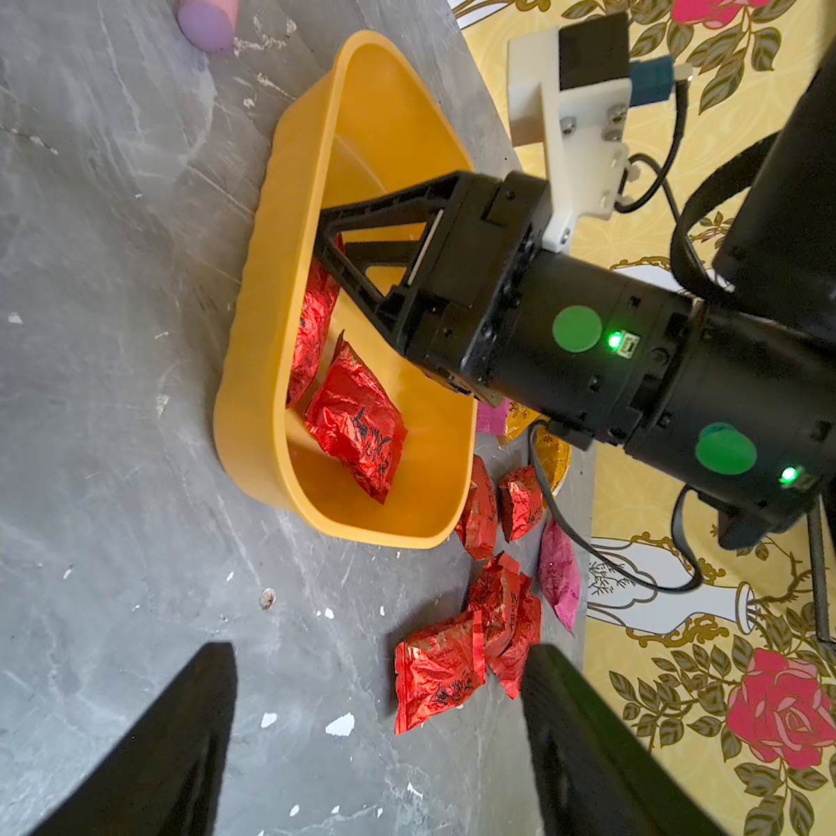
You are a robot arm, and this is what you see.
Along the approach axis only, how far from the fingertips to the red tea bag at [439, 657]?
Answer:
16.2 cm
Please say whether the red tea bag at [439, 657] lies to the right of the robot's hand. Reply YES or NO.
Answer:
YES
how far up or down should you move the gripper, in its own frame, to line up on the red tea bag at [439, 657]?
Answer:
21.6 cm down
